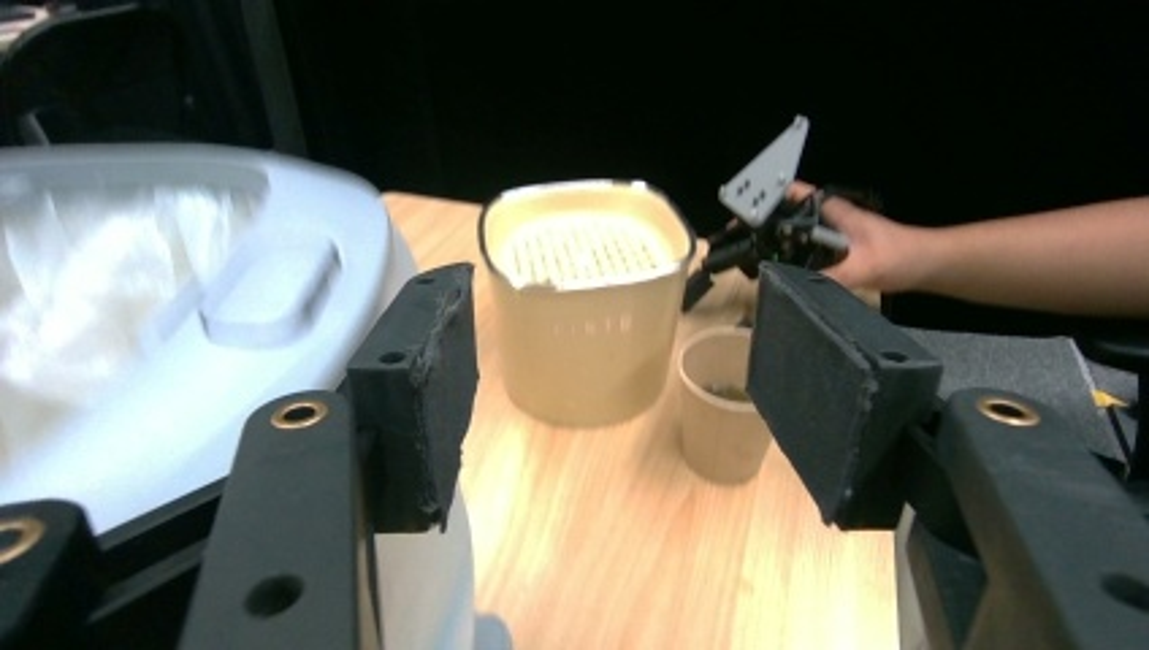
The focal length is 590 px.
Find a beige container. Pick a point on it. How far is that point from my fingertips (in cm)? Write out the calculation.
Where the fingertips would meet: at (600, 299), depth ≈ 10.8 cm
Beige container: at (583, 239), depth ≈ 44.0 cm
Forward = object depth - fingertip depth = 44.0 - 10.8 = 33.2 cm
Right of the fingertips ≈ 0.2 cm
Down from the fingertips ≈ -6.0 cm
Total distance = √(forward² + right² + down²) = √(33.2² + 0.2² + (-6.0)²) = 33.7 cm
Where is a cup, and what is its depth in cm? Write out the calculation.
Position in the image: (724, 431)
Opposite edges: (721, 326), (727, 483)
Apparent size = √((727 - 721)² + (483 - 326)²) = 157 px
True size ≈ 10.2 cm
Distance from the camera = focal length · true size / apparent size = 590 · 10.2 / 157 = 38.3 cm
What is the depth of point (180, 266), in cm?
20.8
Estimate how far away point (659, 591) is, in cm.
33.2
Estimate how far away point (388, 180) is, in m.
1.563
